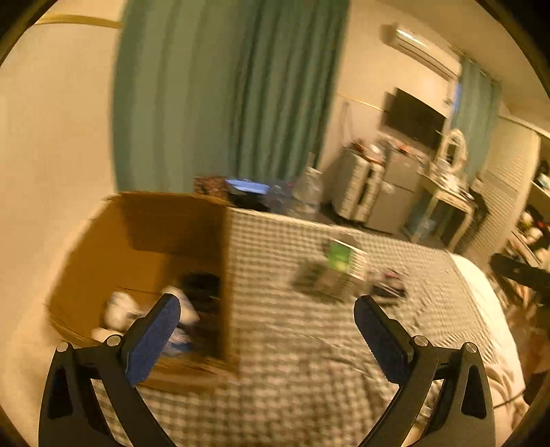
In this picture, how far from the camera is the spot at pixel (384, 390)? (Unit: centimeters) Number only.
24.3
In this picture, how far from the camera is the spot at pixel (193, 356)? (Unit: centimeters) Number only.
26.4
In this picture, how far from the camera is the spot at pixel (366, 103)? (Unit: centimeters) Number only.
157.2
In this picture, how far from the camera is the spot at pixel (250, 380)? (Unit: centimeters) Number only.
25.6
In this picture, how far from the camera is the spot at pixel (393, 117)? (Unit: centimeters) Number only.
154.6
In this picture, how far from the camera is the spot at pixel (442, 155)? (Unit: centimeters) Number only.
151.6
